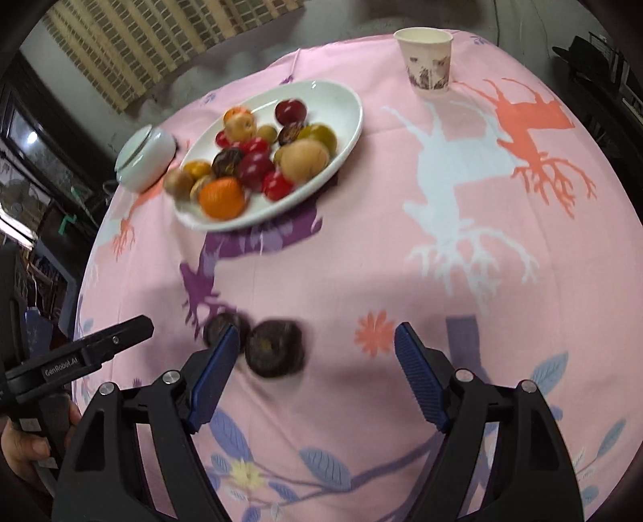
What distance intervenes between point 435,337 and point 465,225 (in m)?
0.09

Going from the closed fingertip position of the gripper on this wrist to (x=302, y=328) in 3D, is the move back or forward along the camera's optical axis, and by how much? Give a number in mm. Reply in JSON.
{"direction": "forward", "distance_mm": 58}

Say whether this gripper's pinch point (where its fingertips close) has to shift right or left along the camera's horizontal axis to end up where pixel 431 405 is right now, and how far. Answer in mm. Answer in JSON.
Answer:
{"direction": "right", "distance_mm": 38}

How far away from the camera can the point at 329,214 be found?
217 mm

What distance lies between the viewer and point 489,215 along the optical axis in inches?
6.47

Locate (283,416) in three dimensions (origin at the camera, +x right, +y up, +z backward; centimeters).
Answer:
(-2.7, -11.8, -16.2)

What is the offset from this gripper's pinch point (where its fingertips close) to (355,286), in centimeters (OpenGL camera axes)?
(2.7, 1.8, -5.7)

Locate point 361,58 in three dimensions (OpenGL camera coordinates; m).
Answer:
(0.072, 0.347, -0.307)

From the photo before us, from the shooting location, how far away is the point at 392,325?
0.17 m

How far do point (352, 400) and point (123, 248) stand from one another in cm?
41.5

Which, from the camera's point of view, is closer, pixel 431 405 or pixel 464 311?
pixel 431 405

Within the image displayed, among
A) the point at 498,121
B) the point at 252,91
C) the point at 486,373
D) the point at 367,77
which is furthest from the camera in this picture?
the point at 252,91

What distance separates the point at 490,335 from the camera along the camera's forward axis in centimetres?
13.7

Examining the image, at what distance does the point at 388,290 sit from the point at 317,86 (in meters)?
0.28

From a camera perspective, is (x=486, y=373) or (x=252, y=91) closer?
(x=486, y=373)

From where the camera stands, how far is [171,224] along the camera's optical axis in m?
0.28

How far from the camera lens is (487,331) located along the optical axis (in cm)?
13.9

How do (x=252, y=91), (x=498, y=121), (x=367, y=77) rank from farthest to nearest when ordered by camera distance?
1. (x=252, y=91)
2. (x=367, y=77)
3. (x=498, y=121)

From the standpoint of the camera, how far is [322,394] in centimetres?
16.2

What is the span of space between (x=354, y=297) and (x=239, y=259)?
118 millimetres

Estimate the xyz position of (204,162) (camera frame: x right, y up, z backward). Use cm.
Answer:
(-14.3, 12.6, -26.9)

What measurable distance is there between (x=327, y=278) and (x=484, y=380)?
14.4 centimetres

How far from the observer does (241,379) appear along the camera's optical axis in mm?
184

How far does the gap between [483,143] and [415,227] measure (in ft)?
0.41

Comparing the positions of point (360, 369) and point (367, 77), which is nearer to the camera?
point (360, 369)

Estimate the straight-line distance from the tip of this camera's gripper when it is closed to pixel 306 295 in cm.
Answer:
6.8

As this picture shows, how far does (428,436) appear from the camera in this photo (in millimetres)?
127
